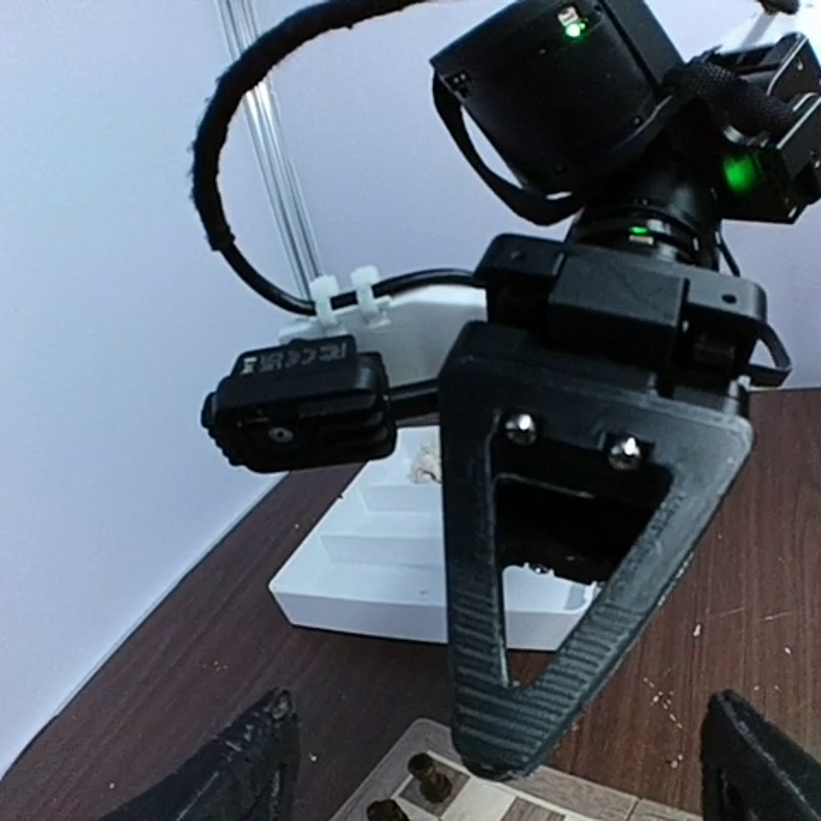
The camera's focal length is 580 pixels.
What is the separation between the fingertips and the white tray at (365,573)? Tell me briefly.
It measures 42.4 centimetres.

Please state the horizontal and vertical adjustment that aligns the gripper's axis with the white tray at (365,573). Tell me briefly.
Move the gripper 12.2 centimetres left and 23.5 centimetres down.

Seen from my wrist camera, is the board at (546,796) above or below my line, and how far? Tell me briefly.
A correction of 19.1 centimetres down.

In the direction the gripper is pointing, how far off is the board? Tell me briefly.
9.1 centimetres along the approach axis.

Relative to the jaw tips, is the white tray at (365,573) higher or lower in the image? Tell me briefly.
In the image, the white tray at (365,573) appears higher than the jaw tips.

